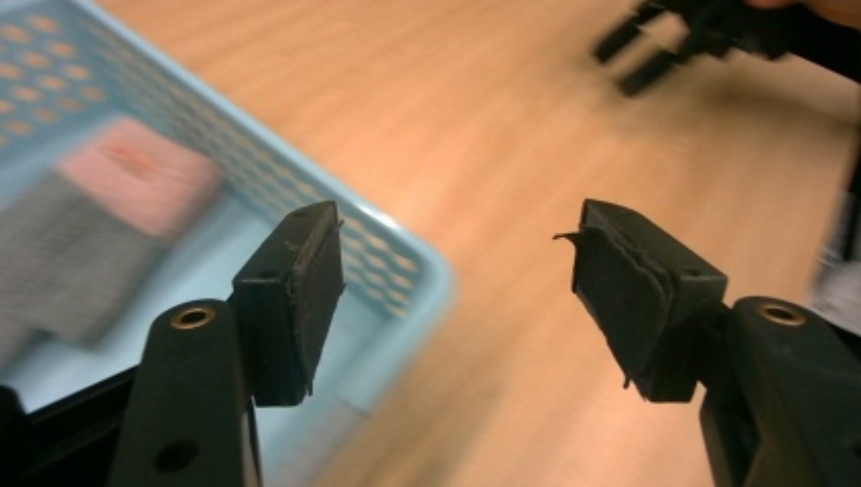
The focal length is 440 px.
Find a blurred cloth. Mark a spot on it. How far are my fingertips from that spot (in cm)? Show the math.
Where the fingertips would meet: pixel (450, 224), depth ≈ 10.8 cm
Blurred cloth: pixel (104, 216), depth ≈ 23.6 cm
Forward = object depth - fingertip depth = 23.6 - 10.8 = 12.8 cm
Right of the fingertips ≈ -18.1 cm
Down from the fingertips ≈ -1.0 cm
Distance = √(forward² + right² + down²) = √(12.8² + (-18.1)² + (-1.0)²) = 22.2 cm
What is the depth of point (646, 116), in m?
0.373
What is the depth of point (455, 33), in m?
0.410
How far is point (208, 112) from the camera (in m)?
0.218
